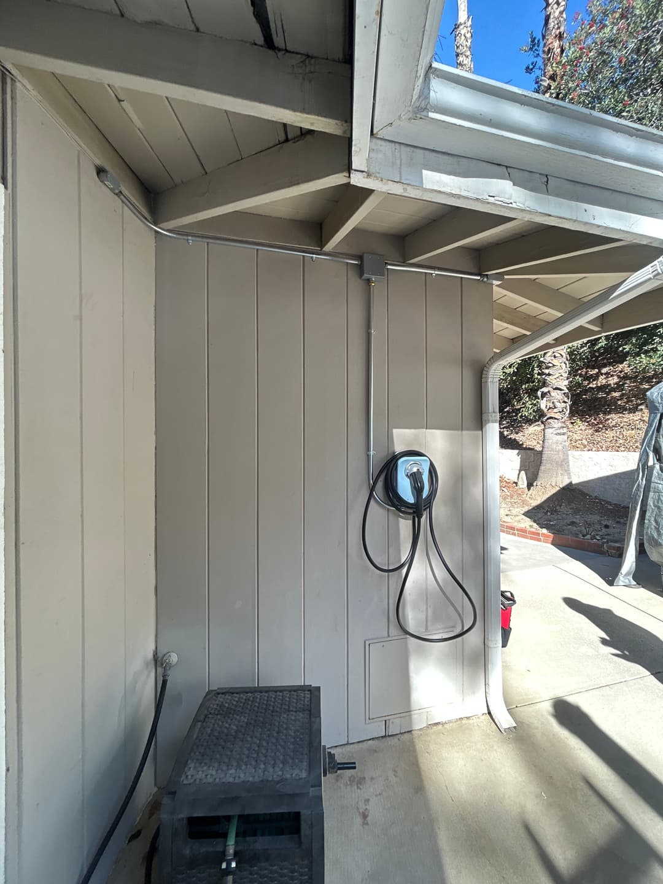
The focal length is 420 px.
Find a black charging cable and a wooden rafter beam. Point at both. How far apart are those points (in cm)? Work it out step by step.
Black charging cable: pixel (416, 528), depth ~ 202.1 cm
Wooden rafter beam: pixel (257, 180), depth ~ 150.1 cm
Offset in the image plane ~ 150.4 cm
Depth offset = 202.1 - 150.1 = 52.0 cm
Straight-line distance = sqrt(offset in the image plane**2 + depth offset**2) = sqrt(150.4**2 + 52.0**2) = 159.1 cm
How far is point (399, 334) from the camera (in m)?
2.133
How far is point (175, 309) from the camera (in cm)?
186.0
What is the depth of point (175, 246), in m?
1.857
